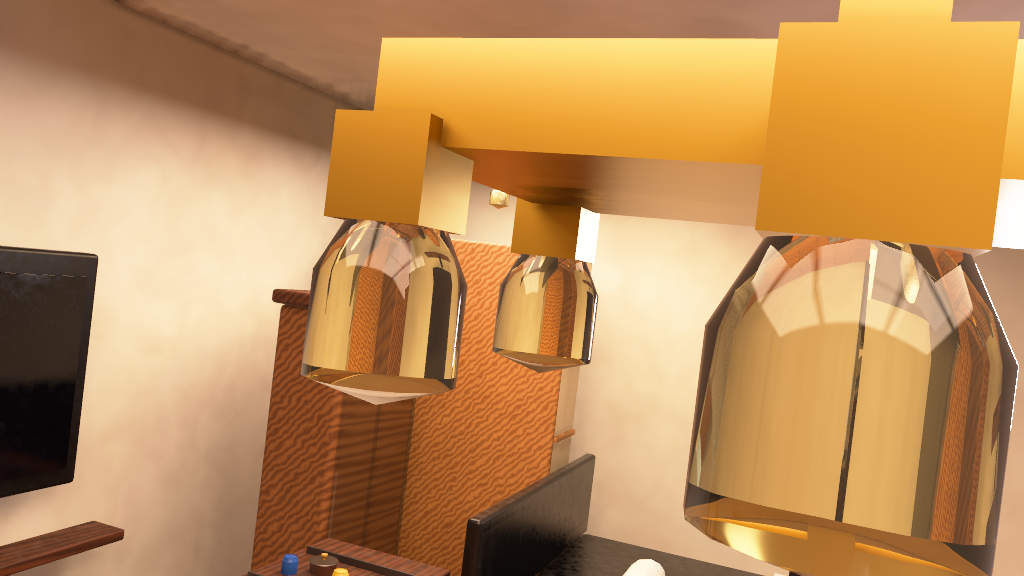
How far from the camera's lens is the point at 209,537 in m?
4.74

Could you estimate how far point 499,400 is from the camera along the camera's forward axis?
15.636ft

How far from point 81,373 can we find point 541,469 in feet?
7.90

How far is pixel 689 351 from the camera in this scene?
5.26 metres

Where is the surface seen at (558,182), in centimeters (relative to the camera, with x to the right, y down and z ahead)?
(4.2, -9.4, 73.2)

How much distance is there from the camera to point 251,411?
4.96m

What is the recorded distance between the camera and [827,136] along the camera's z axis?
30.7cm

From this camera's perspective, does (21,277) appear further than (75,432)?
No

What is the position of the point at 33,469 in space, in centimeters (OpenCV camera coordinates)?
(-195.4, 74.1, 334.7)

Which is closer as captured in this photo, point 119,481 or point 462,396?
point 119,481

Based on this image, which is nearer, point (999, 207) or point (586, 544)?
point (999, 207)

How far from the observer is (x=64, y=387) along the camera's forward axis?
343.8cm

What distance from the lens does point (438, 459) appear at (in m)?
4.90

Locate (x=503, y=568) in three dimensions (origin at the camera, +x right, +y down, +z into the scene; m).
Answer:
(-0.038, 1.260, 3.681)

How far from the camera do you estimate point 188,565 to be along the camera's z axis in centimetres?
460.8

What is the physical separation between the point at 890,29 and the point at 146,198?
4.22 m

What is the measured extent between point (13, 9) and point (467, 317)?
2673mm

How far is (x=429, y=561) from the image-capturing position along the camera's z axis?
192.82 inches

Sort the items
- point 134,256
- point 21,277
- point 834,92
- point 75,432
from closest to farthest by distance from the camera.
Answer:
point 834,92 → point 21,277 → point 75,432 → point 134,256

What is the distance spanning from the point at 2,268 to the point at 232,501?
2233 millimetres

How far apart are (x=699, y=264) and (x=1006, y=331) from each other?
1.75 meters

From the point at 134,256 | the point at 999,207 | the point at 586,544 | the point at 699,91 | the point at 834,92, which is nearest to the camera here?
the point at 834,92

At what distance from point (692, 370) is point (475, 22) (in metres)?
2.78
